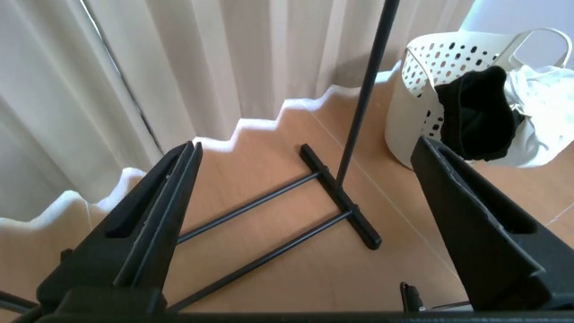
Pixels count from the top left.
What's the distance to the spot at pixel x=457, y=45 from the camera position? The photo places the spot at pixel x=457, y=45 at a depth of 938 mm.
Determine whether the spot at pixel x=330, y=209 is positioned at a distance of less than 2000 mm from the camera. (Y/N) Y
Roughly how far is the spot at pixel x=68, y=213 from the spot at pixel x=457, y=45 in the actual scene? From the spot at pixel x=68, y=213 to the spot at pixel x=457, y=45 it is 1324 mm.
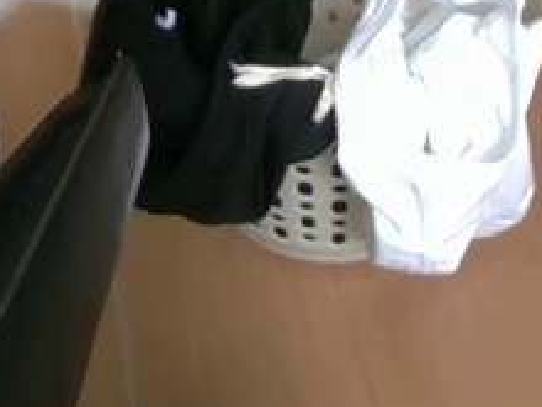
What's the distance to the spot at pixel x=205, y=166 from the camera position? The photo places the spot at pixel x=205, y=166 at a depth of 565 mm.
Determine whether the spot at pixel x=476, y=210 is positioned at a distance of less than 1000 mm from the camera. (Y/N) Y
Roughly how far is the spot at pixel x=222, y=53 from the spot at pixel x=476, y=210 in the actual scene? From the spot at pixel x=222, y=53 to the spot at pixel x=476, y=210 it is 219 mm.
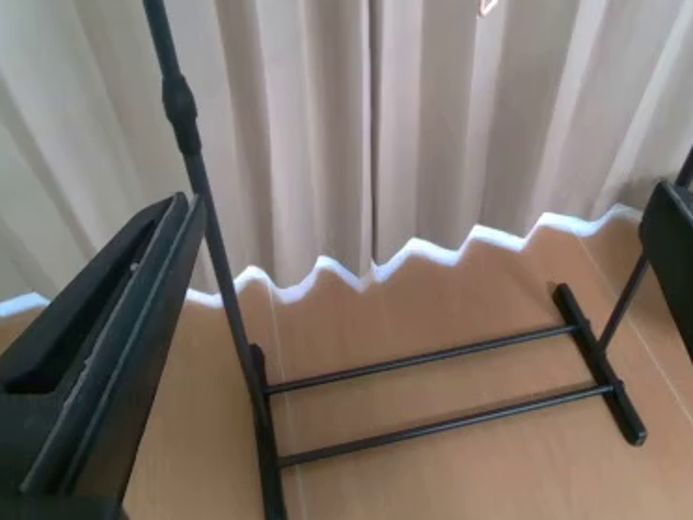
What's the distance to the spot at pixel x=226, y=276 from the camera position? The photo places the spot at pixel x=226, y=276 at a depth of 881 mm.
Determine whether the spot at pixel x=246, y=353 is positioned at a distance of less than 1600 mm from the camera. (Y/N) Y
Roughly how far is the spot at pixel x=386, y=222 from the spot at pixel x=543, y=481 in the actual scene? From the spot at pixel x=386, y=222 to the spot at pixel x=543, y=481 it is 629 mm.
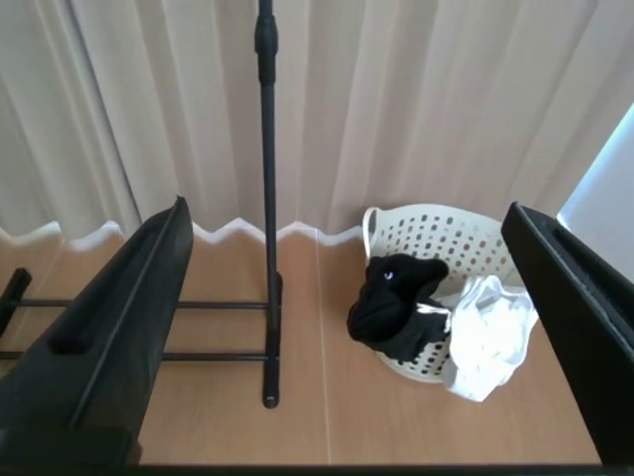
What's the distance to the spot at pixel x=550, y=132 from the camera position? The photo places the spot at pixel x=550, y=132 at a depth of 1198 mm.
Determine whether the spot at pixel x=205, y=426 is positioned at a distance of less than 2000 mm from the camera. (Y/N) Y
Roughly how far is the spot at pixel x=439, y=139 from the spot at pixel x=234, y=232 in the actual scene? From the spot at pixel x=439, y=139 to the spot at pixel x=234, y=232 it is 710 mm.
